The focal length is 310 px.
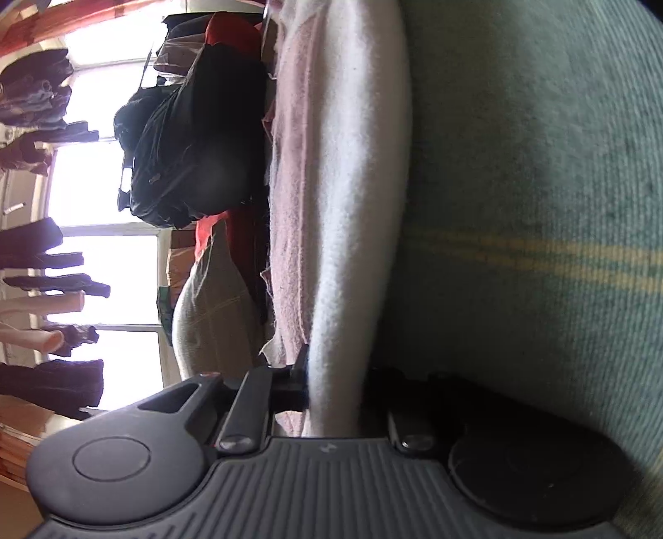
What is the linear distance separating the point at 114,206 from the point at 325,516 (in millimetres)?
2759

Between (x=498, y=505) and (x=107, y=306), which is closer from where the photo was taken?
(x=498, y=505)

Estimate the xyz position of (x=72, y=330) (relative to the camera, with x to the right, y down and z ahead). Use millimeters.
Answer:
(-1725, 345, 1535)

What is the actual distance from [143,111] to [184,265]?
0.944 m

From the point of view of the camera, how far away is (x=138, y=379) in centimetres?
214.6

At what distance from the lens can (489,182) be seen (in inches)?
2.68

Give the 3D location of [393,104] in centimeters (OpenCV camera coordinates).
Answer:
(2.1, -5.7, 8.7)

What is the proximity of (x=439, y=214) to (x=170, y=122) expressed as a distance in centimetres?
58.6

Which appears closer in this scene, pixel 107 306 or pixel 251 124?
pixel 251 124

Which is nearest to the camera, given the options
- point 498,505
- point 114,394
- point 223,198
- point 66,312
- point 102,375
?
point 498,505

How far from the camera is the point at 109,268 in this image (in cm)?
206.8

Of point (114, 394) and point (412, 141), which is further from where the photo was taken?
point (114, 394)

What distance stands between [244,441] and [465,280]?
7.1 cm

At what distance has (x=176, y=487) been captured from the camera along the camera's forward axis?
43mm

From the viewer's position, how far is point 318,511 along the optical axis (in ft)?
0.138

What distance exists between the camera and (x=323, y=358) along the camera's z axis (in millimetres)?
98

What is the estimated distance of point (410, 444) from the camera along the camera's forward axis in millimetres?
60

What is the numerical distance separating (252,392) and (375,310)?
4.5cm

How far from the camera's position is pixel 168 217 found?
561 mm

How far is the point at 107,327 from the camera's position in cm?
201.6

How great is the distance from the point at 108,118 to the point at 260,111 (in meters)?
2.473

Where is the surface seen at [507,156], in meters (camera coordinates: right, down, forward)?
(0.043, -0.030, 0.061)

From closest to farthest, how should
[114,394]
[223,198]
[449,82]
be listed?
[449,82] < [223,198] < [114,394]
